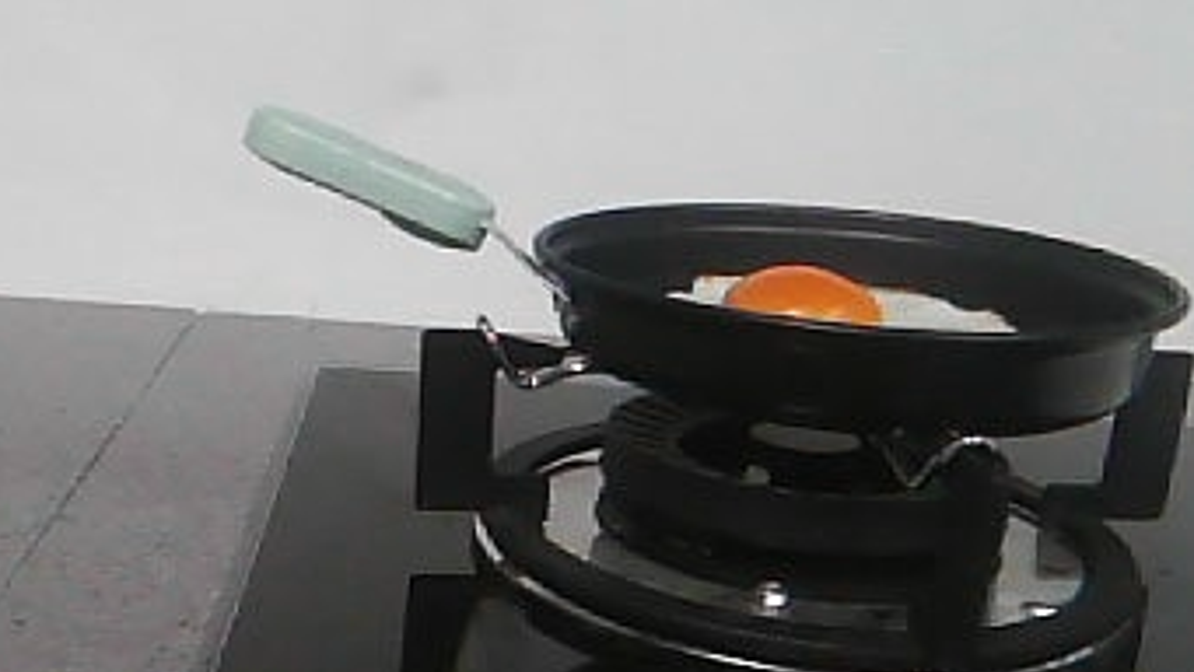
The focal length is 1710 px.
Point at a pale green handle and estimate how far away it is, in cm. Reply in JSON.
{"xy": [323, 152], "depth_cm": 41.6}
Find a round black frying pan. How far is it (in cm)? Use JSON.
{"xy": [663, 253], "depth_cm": 50.4}
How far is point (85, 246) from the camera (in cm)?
74.1
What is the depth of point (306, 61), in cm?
71.6
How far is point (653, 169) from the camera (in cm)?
72.9
